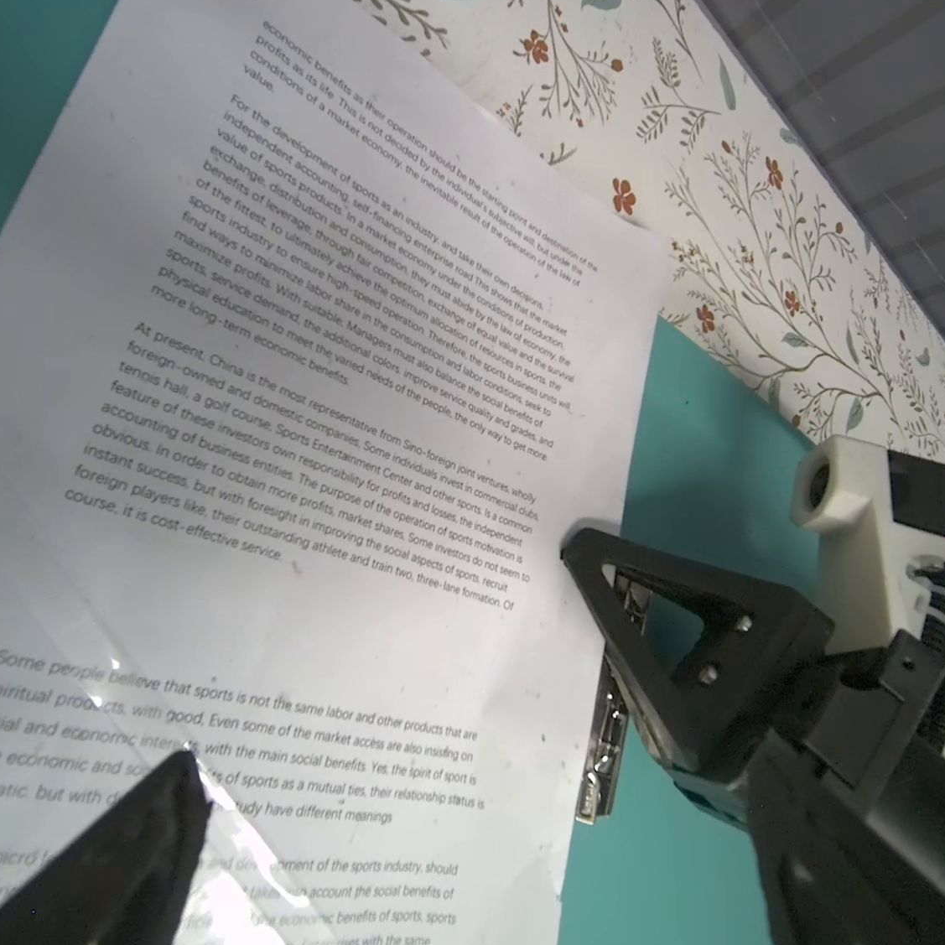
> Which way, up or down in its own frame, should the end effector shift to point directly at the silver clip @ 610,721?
You'd move down.
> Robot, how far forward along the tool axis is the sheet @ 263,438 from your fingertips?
9 cm along the approach axis.
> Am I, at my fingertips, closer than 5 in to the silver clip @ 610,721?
No
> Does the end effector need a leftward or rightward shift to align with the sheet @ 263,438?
left
